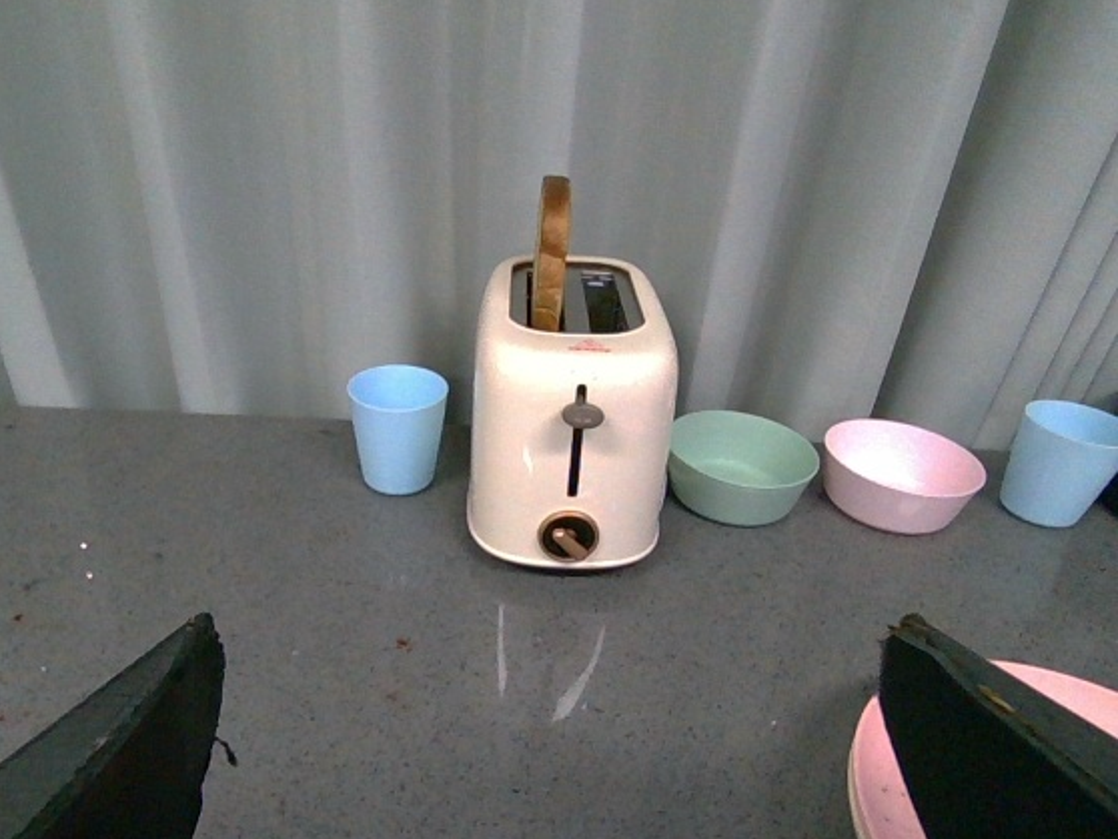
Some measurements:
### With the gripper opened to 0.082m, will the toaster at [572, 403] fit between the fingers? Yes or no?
No.

